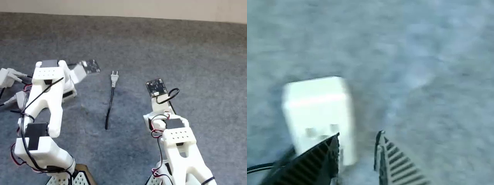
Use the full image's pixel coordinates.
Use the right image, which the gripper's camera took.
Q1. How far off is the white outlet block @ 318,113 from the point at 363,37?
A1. I'd say 46mm.

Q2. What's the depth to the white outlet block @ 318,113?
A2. Around 136mm.

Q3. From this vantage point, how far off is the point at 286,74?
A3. Around 145mm.

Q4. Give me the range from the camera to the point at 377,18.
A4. That's 134mm.

